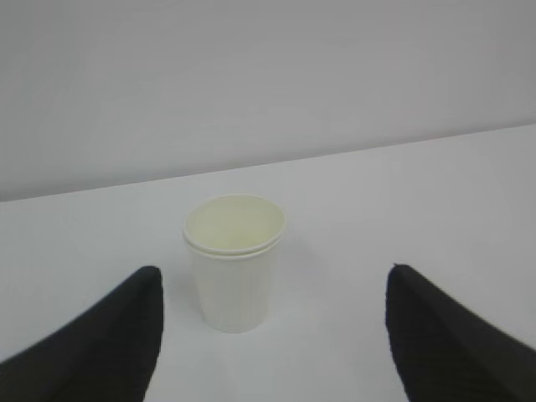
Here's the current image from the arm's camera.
end effector tip to the paper cup at [234, 260] distance - 15 cm
